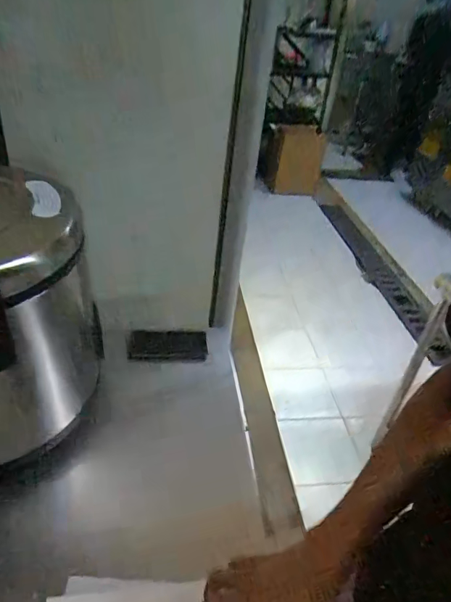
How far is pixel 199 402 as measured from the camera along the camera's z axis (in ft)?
2.723

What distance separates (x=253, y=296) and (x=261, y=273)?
0.167m

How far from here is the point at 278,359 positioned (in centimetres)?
203.6

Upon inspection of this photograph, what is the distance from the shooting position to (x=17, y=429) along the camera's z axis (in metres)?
0.629

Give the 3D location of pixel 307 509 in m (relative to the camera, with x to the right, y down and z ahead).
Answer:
(0.293, 0.741, 1.531)

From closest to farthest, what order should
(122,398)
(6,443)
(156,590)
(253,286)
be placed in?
(156,590) → (6,443) → (122,398) → (253,286)

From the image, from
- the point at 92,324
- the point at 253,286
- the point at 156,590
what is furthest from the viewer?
the point at 253,286

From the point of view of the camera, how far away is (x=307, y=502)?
4.981 feet

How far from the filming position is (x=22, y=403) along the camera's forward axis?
63.4 centimetres

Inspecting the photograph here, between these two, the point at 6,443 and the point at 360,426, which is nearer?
the point at 6,443

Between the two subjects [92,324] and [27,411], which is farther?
[92,324]

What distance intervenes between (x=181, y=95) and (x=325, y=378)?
164.9 centimetres

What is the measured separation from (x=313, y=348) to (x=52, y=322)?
5.329 ft

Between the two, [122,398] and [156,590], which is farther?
[122,398]

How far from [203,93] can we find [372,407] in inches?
75.08

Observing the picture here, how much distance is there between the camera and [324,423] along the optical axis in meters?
2.138

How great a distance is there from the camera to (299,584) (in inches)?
18.19

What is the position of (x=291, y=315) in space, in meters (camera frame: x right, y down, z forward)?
(0.334, 0.072, 2.192)

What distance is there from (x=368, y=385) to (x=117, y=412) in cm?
183.7

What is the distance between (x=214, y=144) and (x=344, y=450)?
1724 mm

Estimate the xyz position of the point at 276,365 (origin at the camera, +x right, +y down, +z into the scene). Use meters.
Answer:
(0.240, 0.305, 2.021)

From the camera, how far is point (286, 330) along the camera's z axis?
6.989 ft

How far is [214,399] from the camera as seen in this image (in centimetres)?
83.8
